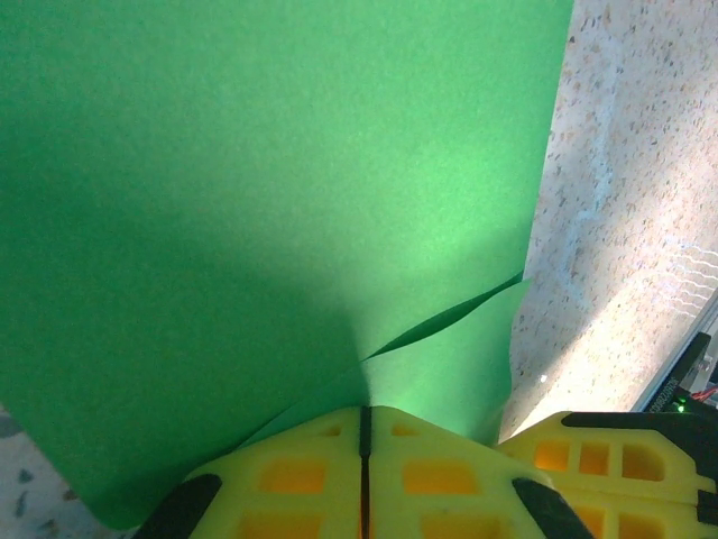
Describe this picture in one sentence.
A gripper with yellow, slotted fingers is up against green sheets lying on a pale speckled surface, with strong light falling across part of the scene.
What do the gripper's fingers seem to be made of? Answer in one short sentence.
They seem to be made of plastic or a rubbery material.
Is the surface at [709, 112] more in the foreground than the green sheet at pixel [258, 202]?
No
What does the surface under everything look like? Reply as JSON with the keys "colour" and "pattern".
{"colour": "pale, off-white", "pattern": "speckled with brown and grey flecks"}
